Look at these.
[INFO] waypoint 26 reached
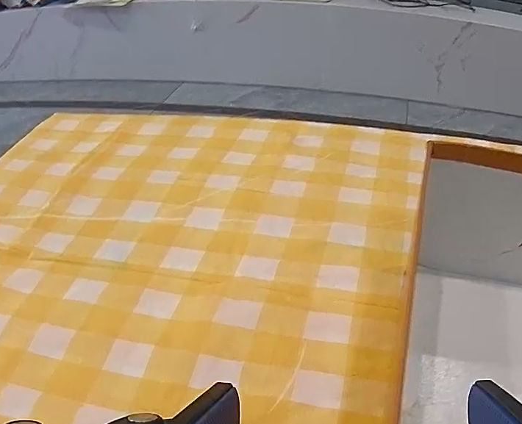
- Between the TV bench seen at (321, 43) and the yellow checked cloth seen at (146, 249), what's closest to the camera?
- The yellow checked cloth.
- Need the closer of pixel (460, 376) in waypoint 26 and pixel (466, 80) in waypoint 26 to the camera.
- Pixel (460, 376) in waypoint 26.
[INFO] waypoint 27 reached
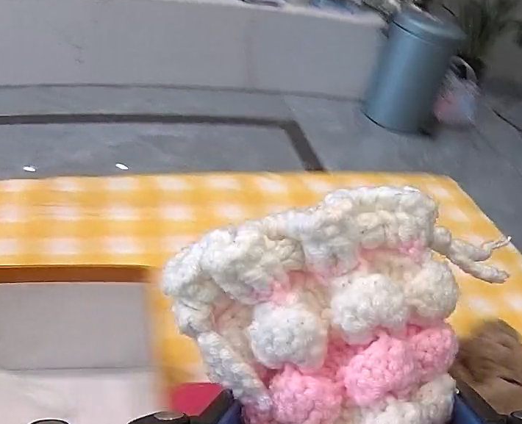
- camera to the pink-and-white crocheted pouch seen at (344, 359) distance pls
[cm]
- 11.4 cm.
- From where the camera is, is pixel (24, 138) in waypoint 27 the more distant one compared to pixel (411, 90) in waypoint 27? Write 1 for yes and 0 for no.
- 0
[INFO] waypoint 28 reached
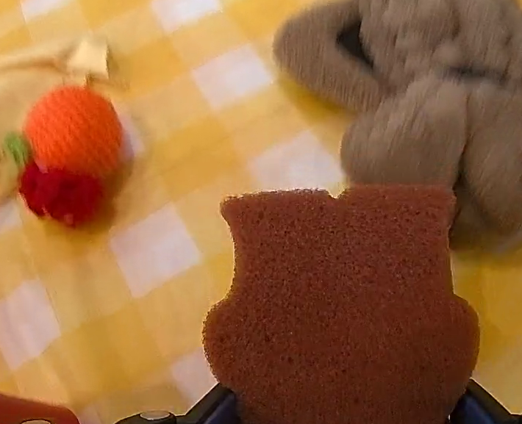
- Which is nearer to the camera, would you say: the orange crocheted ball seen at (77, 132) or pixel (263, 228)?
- Pixel (263, 228).
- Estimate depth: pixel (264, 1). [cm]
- 23.2 cm.
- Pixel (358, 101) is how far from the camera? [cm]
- 18.6 cm.
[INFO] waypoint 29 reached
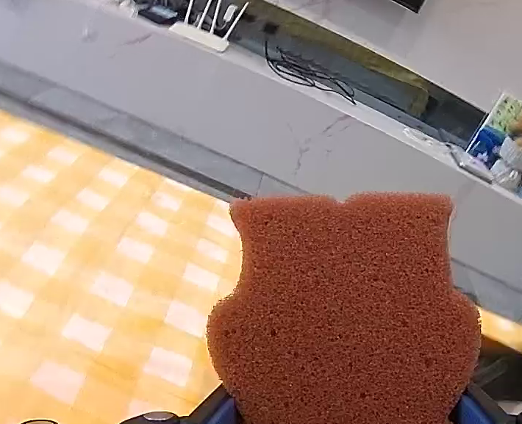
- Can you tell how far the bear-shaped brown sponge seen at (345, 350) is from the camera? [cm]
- 11.4 cm.
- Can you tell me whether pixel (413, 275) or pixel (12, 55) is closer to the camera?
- Pixel (413, 275).
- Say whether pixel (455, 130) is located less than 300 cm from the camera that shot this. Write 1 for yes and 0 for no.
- 1
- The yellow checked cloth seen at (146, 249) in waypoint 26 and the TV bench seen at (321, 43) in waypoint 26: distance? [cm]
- 132.9 cm.
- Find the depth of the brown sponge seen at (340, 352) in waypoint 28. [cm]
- 11.6 cm.
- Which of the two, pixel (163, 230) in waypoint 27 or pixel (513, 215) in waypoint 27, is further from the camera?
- Pixel (513, 215) in waypoint 27.
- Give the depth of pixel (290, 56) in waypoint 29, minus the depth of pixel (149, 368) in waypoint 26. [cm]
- 144.4 cm.
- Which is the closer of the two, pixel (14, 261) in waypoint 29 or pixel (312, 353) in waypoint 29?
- Pixel (312, 353) in waypoint 29.
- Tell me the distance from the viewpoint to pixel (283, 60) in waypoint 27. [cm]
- 169.9 cm.
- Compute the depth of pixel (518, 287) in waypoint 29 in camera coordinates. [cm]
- 175.4 cm.
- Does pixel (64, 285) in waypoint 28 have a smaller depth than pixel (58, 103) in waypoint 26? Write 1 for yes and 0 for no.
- 1
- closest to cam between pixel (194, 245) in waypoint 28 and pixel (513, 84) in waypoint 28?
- Pixel (513, 84) in waypoint 28.
